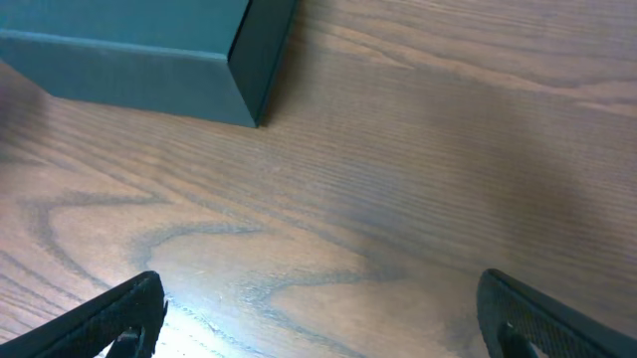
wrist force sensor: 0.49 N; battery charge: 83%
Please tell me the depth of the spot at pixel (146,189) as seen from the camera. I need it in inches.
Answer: 10.3 inches.
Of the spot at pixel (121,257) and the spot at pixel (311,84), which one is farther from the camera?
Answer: The spot at pixel (311,84).
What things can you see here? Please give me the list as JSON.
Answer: ["dark teal box-like object", "brown wood-grain surface", "two black gripper fingers"]
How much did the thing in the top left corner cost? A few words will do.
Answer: Can't tell from the photo.
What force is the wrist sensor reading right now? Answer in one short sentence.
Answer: The wrist force sensor reads 0.49 N.
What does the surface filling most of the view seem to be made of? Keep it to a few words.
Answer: Wood, or a wood-look finish.
